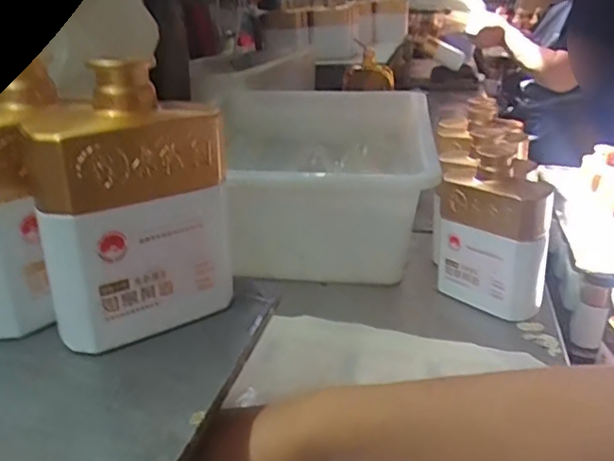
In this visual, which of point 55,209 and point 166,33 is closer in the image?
point 55,209

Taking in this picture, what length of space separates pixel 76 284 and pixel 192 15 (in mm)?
1340

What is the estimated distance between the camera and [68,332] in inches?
13.56

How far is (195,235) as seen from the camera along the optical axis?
1.152ft

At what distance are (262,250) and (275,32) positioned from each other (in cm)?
100.8

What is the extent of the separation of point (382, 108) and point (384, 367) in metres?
0.585

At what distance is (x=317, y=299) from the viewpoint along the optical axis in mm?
667

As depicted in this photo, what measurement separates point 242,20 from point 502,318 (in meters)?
1.126

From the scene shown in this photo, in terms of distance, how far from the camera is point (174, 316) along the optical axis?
0.362 metres

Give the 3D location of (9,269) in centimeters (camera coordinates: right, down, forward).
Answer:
(-18.0, 2.4, 34.1)

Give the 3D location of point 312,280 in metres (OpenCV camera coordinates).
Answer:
(0.006, 0.058, 0.659)

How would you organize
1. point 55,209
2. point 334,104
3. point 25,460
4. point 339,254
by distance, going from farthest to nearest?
point 334,104 → point 339,254 → point 55,209 → point 25,460

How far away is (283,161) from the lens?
1247 mm

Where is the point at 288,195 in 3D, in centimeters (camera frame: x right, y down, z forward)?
(-2.0, -3.8, 61.1)

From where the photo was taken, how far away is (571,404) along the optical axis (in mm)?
287

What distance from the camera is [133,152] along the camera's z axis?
309 millimetres

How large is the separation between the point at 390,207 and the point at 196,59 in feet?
3.575

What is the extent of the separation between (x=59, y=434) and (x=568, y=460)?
0.826 ft

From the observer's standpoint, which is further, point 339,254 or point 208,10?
point 208,10

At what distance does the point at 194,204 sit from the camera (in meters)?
0.343

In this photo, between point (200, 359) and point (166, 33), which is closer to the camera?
point (200, 359)

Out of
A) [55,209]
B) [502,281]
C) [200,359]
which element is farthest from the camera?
[502,281]

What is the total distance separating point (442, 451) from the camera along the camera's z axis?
305 mm
